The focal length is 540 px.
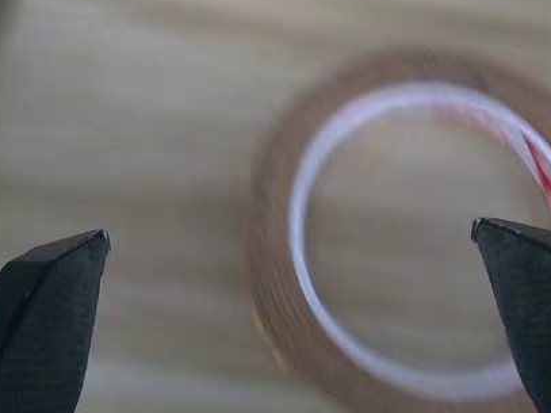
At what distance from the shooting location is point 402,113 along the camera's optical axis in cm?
16.5

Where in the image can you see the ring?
(284, 318)

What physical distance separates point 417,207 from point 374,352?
44 mm

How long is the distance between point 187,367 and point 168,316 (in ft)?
0.045

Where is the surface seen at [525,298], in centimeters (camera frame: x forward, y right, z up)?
(8.9, 4.1, -1.5)

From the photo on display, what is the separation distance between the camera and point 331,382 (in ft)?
0.455

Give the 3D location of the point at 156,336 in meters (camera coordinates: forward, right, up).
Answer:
(0.136, -0.031, -0.033)

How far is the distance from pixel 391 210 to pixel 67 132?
9.6 cm

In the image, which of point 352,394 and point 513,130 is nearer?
point 352,394

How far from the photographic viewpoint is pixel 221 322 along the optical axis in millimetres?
139

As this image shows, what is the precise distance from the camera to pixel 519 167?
165 mm

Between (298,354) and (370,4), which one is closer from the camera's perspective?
(298,354)

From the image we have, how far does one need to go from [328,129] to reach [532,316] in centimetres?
8.6

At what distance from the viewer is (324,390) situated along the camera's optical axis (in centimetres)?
13.8

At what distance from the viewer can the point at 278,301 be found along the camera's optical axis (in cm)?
14.3

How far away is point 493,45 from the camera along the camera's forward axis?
0.569ft

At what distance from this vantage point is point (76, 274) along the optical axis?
0.282ft

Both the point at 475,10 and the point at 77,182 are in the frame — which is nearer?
the point at 77,182
